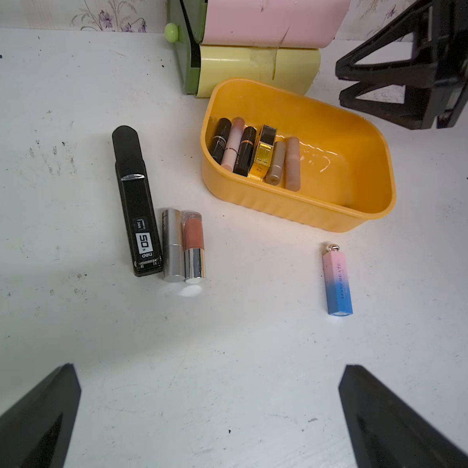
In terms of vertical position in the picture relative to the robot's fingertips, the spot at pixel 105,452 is further down.
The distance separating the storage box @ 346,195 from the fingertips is 14.1 in.
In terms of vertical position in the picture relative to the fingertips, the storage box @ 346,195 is further up.
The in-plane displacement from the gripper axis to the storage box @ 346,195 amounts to 7.4 in to the right and 1.7 in down.
